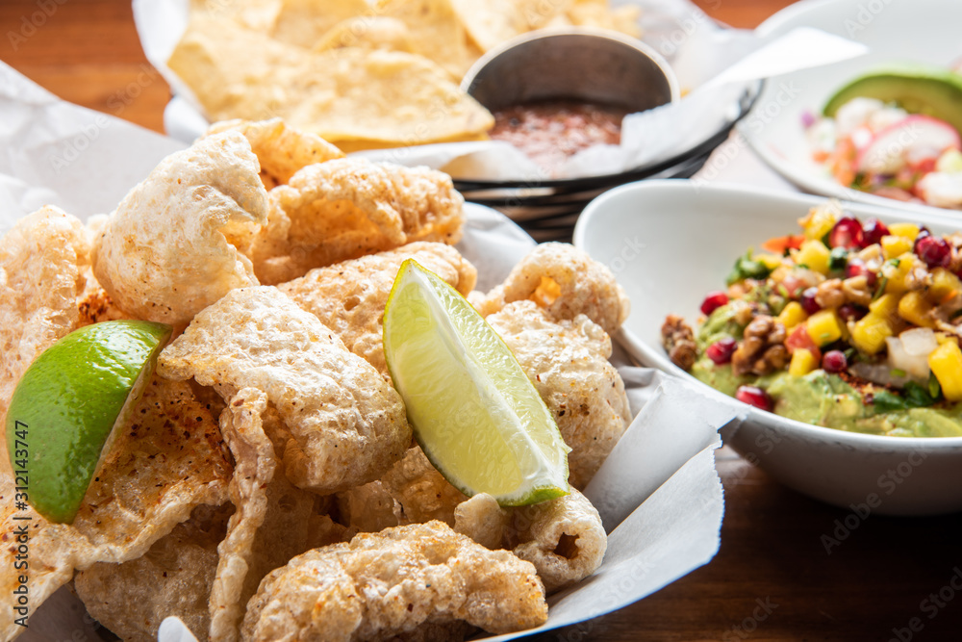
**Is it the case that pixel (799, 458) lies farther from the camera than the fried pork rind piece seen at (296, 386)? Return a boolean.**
True

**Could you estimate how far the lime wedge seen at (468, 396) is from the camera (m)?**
0.273 metres

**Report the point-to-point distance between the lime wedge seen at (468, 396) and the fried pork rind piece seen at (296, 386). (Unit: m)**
0.037 metres

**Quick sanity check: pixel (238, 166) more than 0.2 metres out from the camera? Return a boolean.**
True

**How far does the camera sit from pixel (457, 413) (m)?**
0.275 metres

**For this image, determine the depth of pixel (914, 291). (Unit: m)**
0.337 metres

